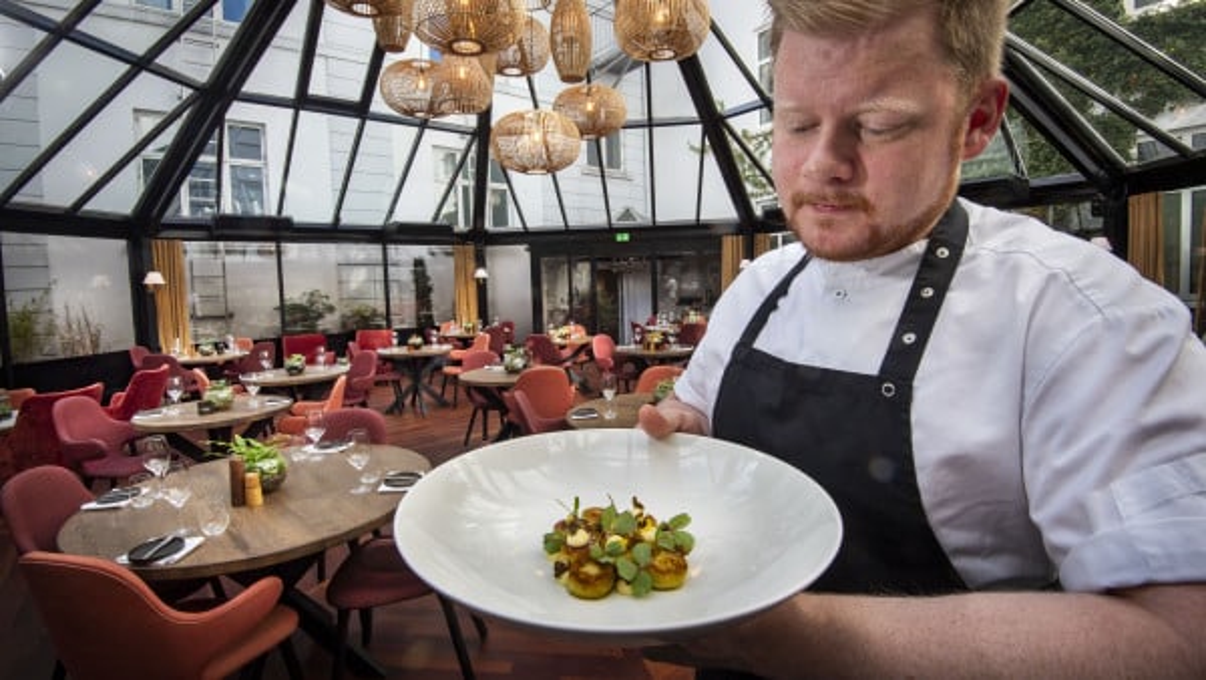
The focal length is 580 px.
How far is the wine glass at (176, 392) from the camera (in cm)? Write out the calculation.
Edges: (176, 375), (173, 405)
Real size ≈ 24.7 cm
Size in the image = √((176 - 173)² + (405 - 375)²) = 30 px
Distance from the camera = focal length · real size / size in the image = 580 · 24.7 / 30 = 477.5 cm
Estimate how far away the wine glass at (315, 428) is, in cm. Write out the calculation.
Edges: (313, 412), (315, 451)
Real size ≈ 22.1 cm
Size in the image = √((315 - 313)² + (451 - 412)²) = 39 px
Distance from the camera = focal length · real size / size in the image = 580 · 22.1 / 39 = 328.7 cm
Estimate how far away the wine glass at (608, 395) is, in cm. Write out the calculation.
Edges: (608, 370), (609, 420)
Real size ≈ 35.6 cm
Size in the image = √((609 - 608)² + (420 - 370)²) = 50 px
Distance from the camera = focal length · real size / size in the image = 580 · 35.6 / 50 = 413.0 cm
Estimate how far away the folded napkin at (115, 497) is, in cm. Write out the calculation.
Edges: (82, 504), (139, 496)
Real size ≈ 25.7 cm
Size in the image = √((139 - 82)² + (504 - 496)²) = 58 px
Distance from the camera = focal length · real size / size in the image = 580 · 25.7 / 58 = 257.0 cm
